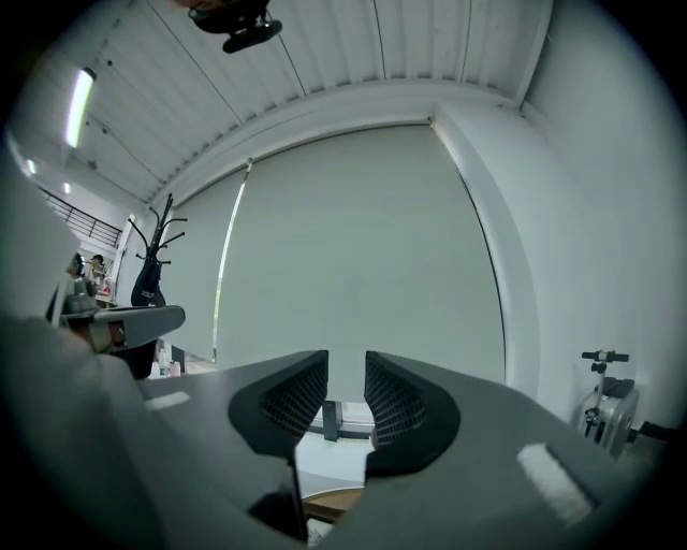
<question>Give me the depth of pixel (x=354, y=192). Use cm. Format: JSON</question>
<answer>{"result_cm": 94.8}</answer>
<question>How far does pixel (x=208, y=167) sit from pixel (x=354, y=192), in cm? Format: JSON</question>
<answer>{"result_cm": 181.9}</answer>
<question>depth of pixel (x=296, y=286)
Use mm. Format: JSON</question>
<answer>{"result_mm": 875}</answer>
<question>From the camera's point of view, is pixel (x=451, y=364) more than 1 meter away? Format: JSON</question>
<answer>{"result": false}</answer>
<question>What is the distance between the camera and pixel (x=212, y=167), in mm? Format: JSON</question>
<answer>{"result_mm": 1334}</answer>
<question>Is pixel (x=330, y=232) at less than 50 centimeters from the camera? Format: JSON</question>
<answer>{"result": false}</answer>
